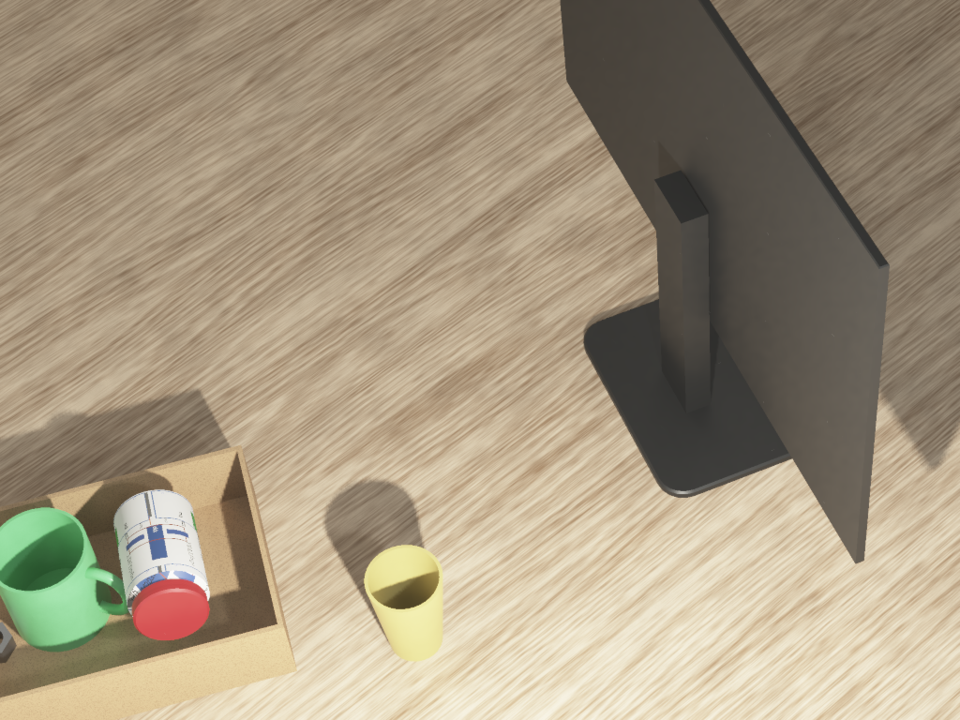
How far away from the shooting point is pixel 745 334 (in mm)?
1924

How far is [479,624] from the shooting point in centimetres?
200.2

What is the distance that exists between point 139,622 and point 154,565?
0.162ft

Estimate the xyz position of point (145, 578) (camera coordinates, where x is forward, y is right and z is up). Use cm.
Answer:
(192.2, -28.4, -18.6)

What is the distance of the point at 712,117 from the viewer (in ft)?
5.907

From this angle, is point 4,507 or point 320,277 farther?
point 320,277

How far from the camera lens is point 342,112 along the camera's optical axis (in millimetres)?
2399

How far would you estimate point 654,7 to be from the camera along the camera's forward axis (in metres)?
1.844

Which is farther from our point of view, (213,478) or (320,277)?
(320,277)

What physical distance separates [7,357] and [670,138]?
723 millimetres

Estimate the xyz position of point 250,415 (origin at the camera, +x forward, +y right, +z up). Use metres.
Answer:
(2.165, -0.219, -0.053)

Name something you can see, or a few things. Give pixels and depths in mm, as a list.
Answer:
- mug [45, 562]: 2056 mm
- cup [407, 590]: 1981 mm

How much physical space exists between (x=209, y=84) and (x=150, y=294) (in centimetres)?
29.2

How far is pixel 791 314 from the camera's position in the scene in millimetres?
1781

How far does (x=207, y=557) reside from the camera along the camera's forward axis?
206.7 cm

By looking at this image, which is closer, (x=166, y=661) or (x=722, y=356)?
(x=166, y=661)

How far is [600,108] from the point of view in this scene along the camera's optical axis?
2126 mm

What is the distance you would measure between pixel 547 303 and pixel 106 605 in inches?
20.67
